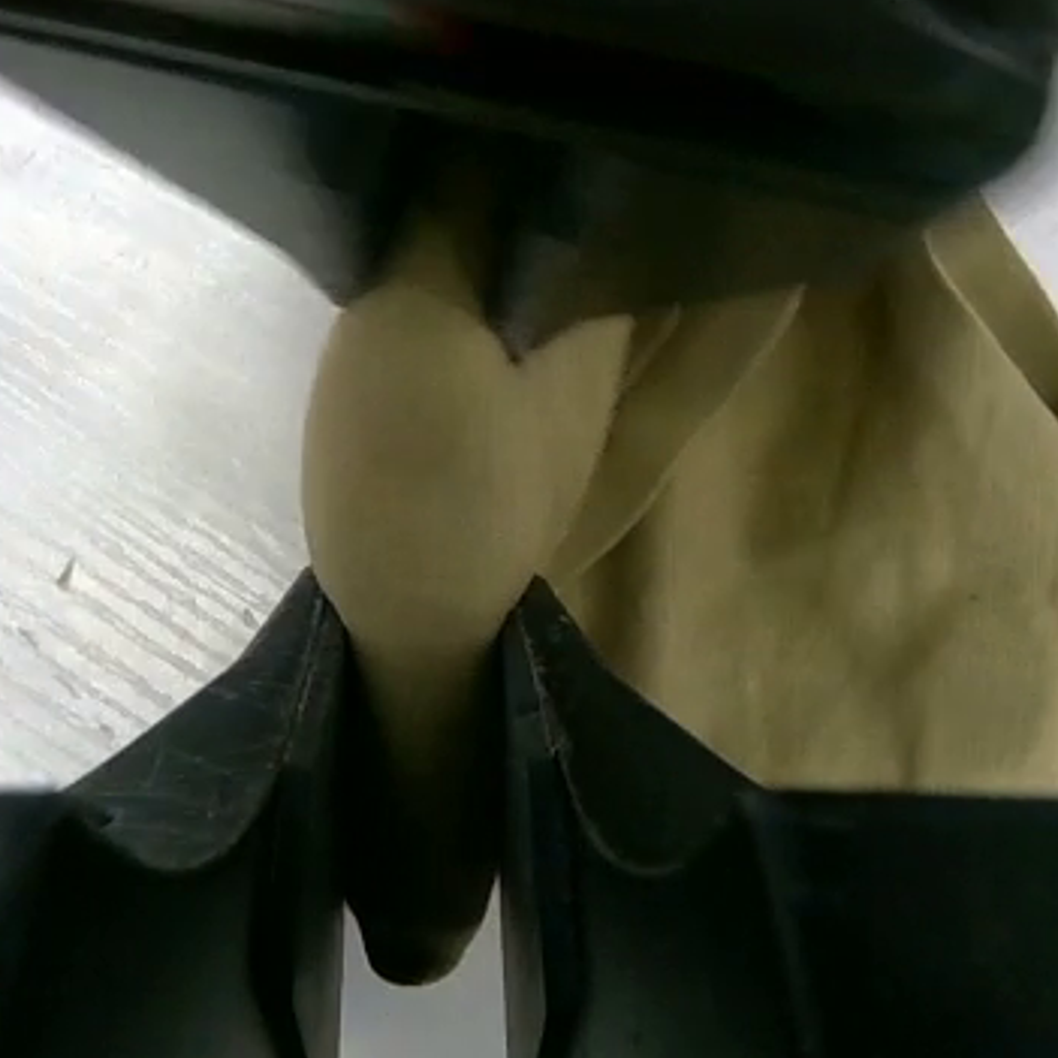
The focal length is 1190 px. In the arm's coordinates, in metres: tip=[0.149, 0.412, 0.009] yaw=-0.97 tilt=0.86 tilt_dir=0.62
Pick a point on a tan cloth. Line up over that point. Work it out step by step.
Tan cloth: at (821, 516)
Going straight down, the gripper lands at: (410, 568)
Error right in the image ~ 0.052 m
Error up in the image ~ 0.008 m
Image right, in the arm's axes = (cos(yaw), sin(yaw)) = (cos(-0.97), sin(-0.97)) = (0.565, -0.825)
Image up, in the arm's axes = (-sin(yaw), cos(yaw)) = (0.825, 0.565)
Move = error right * image right + error up * image up = 0.052 * (0.565, -0.825) + 0.008 * (0.825, 0.565) = (0.036, -0.038) m
New position = tip + move = (0.149, 0.412) + (0.036, -0.038) = (0.185, 0.374) m
Length of the move = sqrt(0.036**2 + (-0.038)**2) = 0.052 m
Lined up before moving (within 0.02 m)? 0.052 >= 0.02, so no
